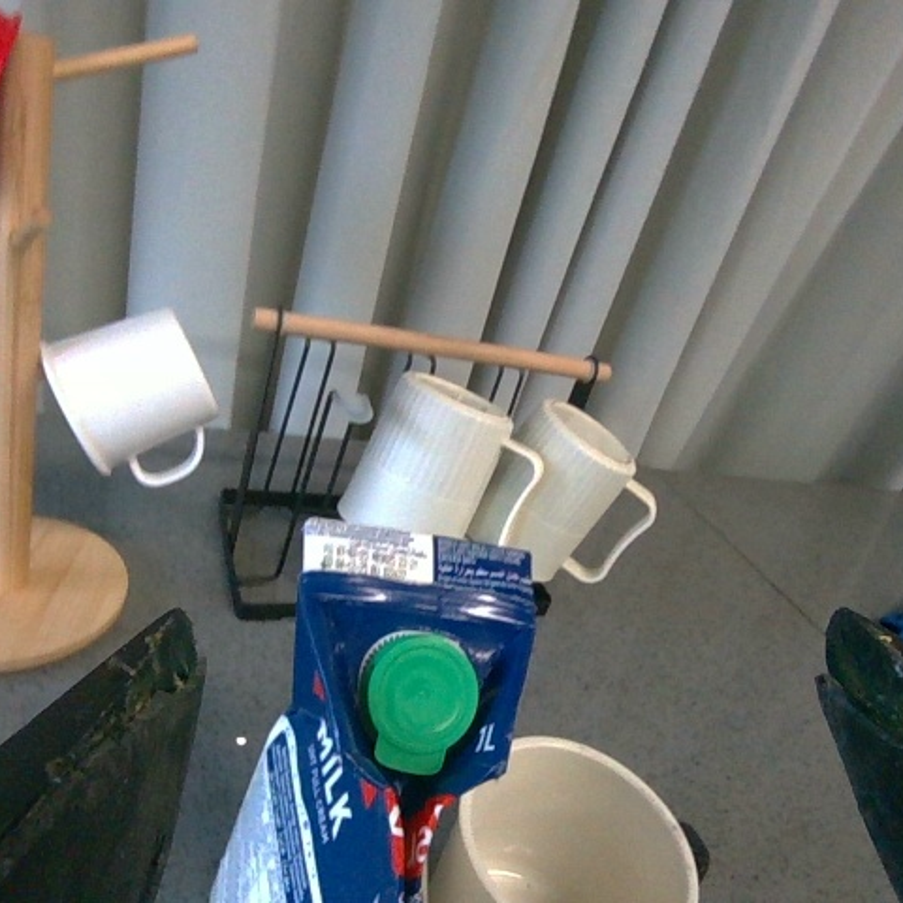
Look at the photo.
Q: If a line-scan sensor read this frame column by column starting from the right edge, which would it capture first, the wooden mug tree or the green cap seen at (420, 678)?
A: the green cap
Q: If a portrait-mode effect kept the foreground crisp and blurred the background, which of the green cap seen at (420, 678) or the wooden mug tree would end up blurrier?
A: the wooden mug tree
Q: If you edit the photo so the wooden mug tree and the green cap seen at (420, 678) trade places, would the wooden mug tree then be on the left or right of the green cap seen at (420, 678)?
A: right
